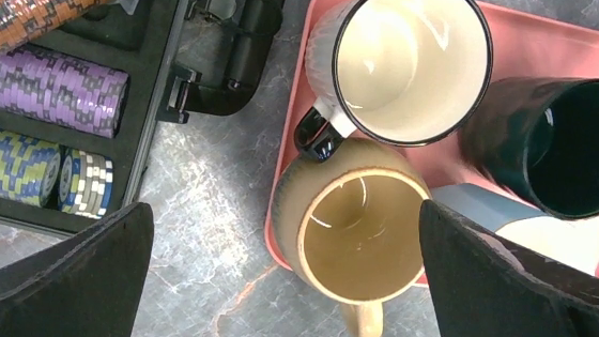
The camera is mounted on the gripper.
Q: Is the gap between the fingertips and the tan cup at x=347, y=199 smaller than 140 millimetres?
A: No.
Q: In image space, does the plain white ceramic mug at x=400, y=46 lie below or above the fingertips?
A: Above.
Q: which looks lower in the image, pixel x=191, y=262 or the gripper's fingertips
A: Pixel x=191, y=262.
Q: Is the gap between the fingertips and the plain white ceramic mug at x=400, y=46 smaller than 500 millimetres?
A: Yes.
